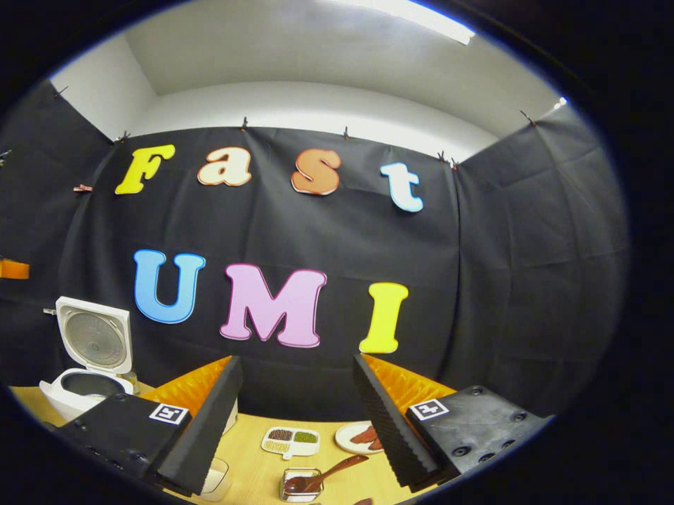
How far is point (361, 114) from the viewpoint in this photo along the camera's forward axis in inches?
45.33

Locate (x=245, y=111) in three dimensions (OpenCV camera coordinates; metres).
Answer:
(-0.506, -1.000, 1.036)

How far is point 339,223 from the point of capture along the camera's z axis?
86.1 centimetres

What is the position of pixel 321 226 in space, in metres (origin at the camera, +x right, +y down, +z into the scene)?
(-0.055, -0.109, 0.842)

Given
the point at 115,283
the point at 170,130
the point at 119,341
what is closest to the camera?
the point at 119,341

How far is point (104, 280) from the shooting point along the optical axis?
609 mm

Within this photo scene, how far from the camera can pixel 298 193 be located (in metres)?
0.86

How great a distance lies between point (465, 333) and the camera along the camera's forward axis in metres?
0.78

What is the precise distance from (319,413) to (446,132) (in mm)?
1995

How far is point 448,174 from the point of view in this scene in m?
1.05

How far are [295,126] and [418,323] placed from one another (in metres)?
1.25

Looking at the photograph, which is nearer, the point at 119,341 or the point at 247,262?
the point at 119,341

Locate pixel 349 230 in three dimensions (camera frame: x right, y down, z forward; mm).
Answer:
(49, -96, 860)

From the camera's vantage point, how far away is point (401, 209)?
91.8 cm

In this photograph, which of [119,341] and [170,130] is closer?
[119,341]

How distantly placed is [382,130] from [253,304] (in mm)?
1247

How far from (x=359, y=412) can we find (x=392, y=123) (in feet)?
5.68

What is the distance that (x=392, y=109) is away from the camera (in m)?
1.23

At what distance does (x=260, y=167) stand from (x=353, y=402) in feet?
3.83

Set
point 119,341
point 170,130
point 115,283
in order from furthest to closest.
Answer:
1. point 170,130
2. point 115,283
3. point 119,341

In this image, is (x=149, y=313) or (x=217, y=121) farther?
(x=217, y=121)

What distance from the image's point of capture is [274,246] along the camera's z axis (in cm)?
78.7

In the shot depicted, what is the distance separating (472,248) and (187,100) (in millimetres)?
2006
